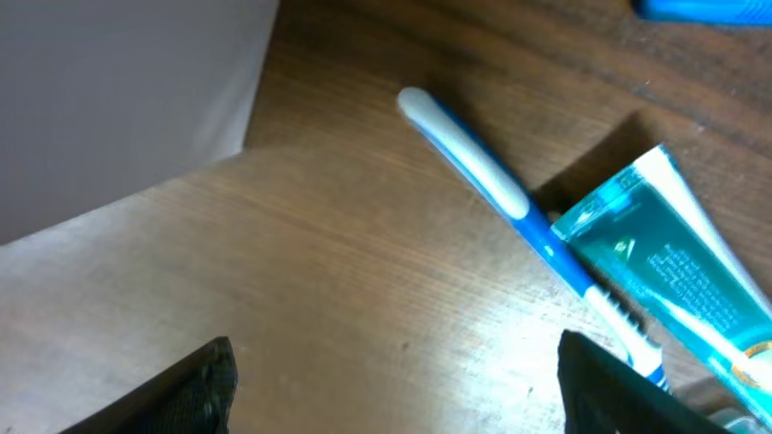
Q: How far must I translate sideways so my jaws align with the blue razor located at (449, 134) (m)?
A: right: 0.019
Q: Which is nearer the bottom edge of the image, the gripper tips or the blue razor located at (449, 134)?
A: the gripper tips
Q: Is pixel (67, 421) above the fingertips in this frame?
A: no
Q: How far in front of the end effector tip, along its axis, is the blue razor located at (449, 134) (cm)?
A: 3.9
